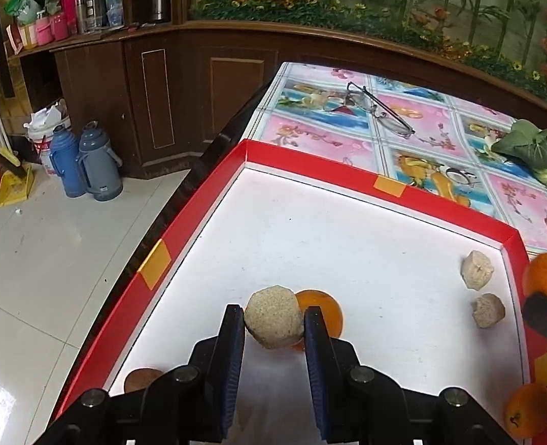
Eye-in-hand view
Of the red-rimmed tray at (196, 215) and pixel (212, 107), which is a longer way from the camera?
Pixel (212, 107).
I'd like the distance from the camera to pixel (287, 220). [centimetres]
21.9 cm.
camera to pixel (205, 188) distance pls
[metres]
0.198 m.
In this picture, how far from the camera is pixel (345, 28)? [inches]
38.9 in.
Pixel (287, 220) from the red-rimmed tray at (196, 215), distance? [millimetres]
64 mm.
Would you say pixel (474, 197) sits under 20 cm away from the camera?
No.
